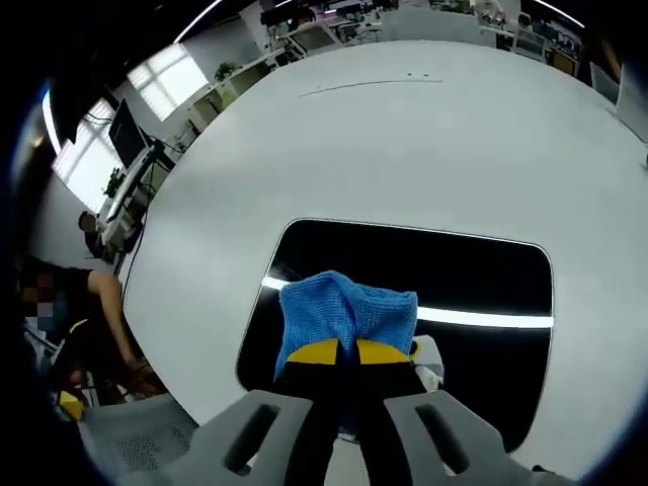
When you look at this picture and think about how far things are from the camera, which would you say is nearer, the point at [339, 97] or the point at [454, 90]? That would be the point at [454, 90].
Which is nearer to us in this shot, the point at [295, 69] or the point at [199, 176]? That would be the point at [199, 176].
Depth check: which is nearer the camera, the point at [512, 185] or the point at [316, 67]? The point at [512, 185] is closer to the camera.
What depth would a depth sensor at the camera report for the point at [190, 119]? About 315.2 centimetres from the camera.
